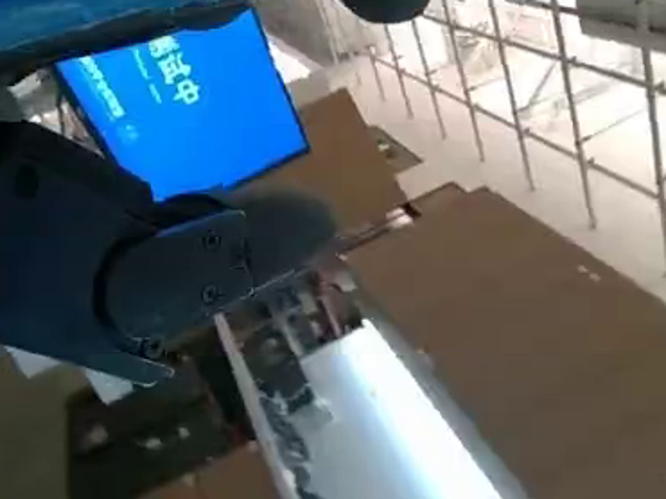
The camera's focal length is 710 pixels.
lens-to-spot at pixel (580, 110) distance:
3.9 metres
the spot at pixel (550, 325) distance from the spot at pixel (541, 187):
1.4 metres
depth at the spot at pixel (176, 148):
1.3 metres
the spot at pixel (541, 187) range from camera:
4.2 metres
